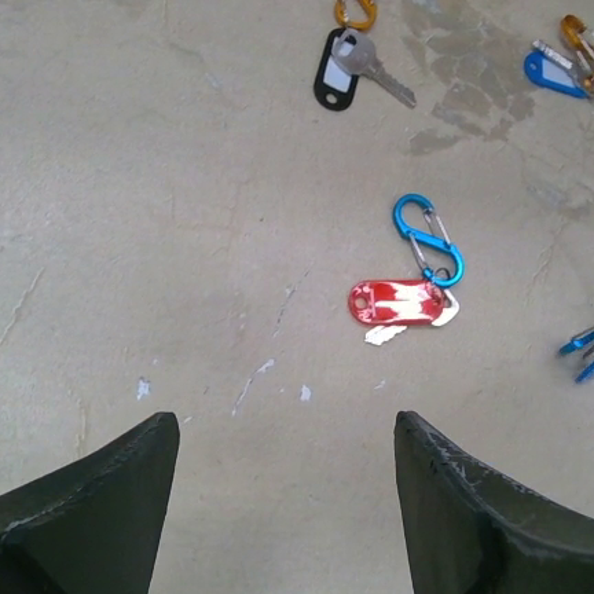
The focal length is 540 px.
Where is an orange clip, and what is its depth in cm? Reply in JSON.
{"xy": [352, 24], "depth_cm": 28.3}
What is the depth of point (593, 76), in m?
0.325
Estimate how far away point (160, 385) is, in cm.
22.8
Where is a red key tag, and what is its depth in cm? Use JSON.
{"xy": [377, 301], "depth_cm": 25.9}
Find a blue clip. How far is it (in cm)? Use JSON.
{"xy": [415, 237], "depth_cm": 27.0}
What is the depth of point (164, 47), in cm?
25.4
